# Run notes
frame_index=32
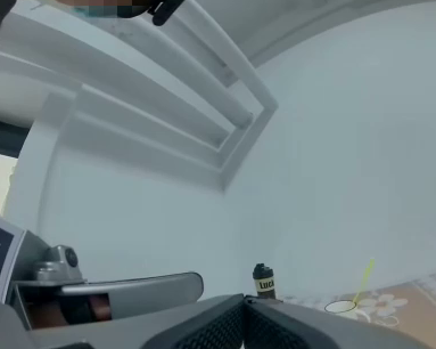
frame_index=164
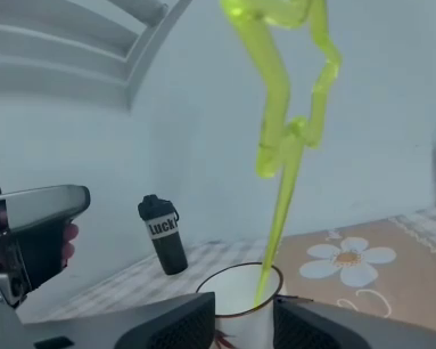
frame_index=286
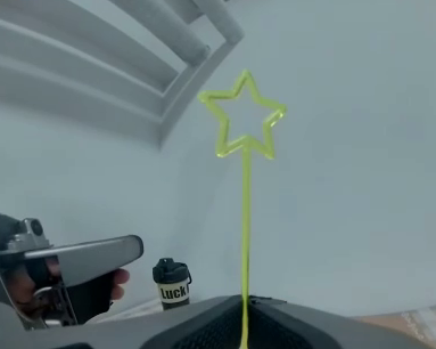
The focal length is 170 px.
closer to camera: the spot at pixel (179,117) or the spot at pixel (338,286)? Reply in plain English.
The spot at pixel (338,286) is closer to the camera.

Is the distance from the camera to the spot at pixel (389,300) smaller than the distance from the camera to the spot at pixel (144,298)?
yes

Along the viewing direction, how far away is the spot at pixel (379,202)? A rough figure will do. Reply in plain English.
It's 319 mm away.

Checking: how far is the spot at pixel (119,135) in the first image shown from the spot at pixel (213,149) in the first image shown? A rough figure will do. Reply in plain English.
Best guess: 661 mm.

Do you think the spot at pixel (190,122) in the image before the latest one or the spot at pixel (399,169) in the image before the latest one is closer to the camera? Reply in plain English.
It's the spot at pixel (399,169) in the image before the latest one.

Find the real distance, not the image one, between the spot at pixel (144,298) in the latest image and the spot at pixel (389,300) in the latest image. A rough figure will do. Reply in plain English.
Somewhere around 862 mm.

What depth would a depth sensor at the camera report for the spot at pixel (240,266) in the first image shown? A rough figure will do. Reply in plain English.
Around 911 mm.

